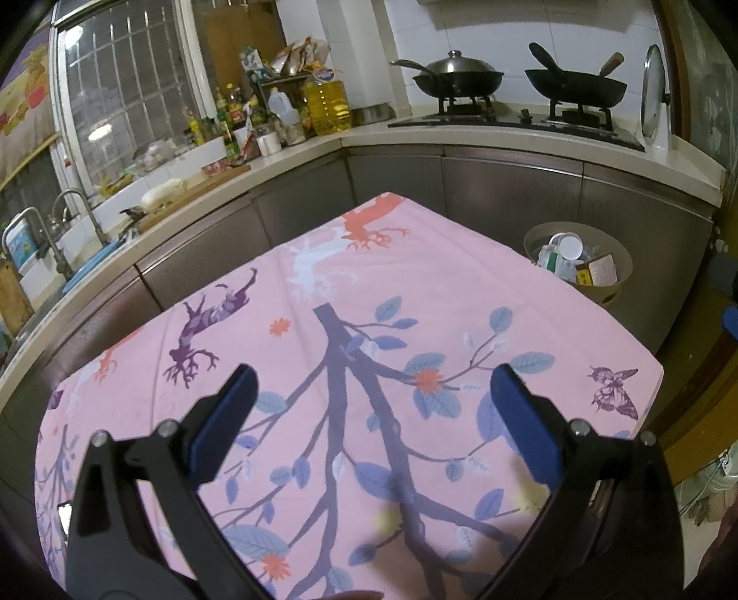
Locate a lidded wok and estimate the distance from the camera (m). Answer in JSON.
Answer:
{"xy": [456, 80], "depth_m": 0.655}

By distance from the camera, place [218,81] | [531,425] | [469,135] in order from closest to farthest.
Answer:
[531,425], [469,135], [218,81]

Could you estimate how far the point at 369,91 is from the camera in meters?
1.16

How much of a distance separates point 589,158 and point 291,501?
751 mm

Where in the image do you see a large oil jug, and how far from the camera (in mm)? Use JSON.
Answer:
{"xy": [327, 106], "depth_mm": 1003}

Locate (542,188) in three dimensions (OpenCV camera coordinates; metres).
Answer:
(0.403, -0.245, 0.562)

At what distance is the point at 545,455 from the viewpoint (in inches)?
2.50

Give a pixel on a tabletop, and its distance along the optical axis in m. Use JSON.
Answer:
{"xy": [461, 286], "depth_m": 0.343}

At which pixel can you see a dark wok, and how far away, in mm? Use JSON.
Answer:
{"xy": [576, 87], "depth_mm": 434}

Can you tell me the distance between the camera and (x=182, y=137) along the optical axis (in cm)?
93.4

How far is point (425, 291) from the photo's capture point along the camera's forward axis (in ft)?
1.15

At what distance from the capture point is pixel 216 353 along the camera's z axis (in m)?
0.34

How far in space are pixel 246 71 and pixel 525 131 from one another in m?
1.19

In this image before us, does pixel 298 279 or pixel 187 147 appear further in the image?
pixel 187 147

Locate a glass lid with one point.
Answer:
(652, 93)

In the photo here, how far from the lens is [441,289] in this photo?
13.69 inches

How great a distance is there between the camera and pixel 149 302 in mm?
579

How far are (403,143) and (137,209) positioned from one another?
995mm

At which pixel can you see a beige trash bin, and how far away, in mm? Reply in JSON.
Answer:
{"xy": [612, 291], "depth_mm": 328}

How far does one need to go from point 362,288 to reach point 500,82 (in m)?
0.87

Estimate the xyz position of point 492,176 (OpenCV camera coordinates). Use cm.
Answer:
(30.3, -29.0, 63.9)

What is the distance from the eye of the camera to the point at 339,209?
3.275ft

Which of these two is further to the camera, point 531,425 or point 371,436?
point 371,436
